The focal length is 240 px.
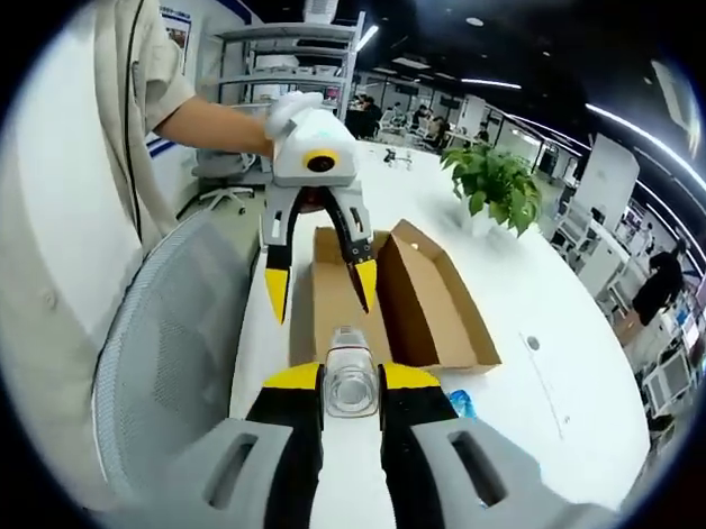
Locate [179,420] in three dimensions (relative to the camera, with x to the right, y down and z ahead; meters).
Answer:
(-0.221, 0.202, 0.190)

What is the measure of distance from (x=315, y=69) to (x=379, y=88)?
12.017 ft

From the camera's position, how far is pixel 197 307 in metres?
0.304

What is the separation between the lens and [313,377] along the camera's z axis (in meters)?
0.095

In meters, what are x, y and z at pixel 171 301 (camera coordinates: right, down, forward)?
(-0.249, 0.052, 0.252)

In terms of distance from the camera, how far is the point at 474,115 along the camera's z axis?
4674 mm

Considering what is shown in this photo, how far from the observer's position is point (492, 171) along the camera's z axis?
550 mm

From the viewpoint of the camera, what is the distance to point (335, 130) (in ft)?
0.544

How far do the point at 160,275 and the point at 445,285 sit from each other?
522mm

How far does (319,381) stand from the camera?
9.6 cm

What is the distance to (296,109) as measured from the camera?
6.42 inches

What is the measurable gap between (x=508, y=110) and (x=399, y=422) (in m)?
6.852

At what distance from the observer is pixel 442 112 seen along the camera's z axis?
16.750ft

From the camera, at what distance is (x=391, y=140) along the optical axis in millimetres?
5033

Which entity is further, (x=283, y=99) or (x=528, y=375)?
(x=528, y=375)

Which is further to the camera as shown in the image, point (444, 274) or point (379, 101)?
point (379, 101)

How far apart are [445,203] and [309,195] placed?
802 millimetres

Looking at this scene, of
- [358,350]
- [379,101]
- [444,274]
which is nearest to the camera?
[358,350]

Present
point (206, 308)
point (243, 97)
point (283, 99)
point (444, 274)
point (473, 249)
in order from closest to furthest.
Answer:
point (283, 99)
point (206, 308)
point (444, 274)
point (473, 249)
point (243, 97)

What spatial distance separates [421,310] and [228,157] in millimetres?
2179

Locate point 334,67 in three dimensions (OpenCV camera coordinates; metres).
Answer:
(-0.263, -2.830, 2.533)

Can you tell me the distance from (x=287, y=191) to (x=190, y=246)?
20.8 cm

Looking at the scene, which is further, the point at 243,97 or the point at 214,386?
the point at 243,97
